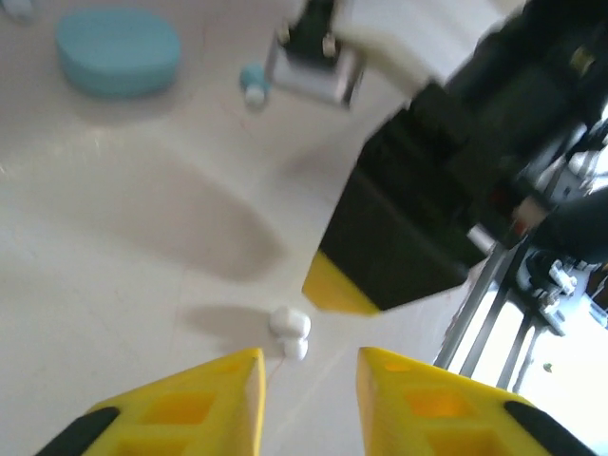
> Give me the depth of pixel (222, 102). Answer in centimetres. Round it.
~23 cm
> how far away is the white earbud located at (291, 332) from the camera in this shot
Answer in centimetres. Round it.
~20 cm
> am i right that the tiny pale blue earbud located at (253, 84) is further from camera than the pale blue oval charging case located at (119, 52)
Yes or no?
Yes
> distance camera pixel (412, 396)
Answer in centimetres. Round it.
~7 cm
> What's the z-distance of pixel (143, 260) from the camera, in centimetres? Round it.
~18 cm
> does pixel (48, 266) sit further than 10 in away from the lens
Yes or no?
No
